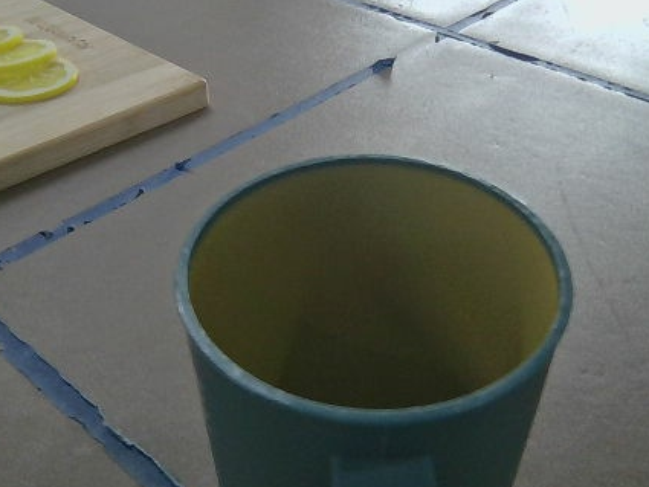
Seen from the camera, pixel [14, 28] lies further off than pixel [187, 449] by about 20.9 cm.
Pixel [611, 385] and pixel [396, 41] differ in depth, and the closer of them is pixel [611, 385].
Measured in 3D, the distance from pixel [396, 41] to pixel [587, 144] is 17.3 cm.
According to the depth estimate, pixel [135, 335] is 27.6 cm from the camera.
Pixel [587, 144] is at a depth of 41.2 cm.
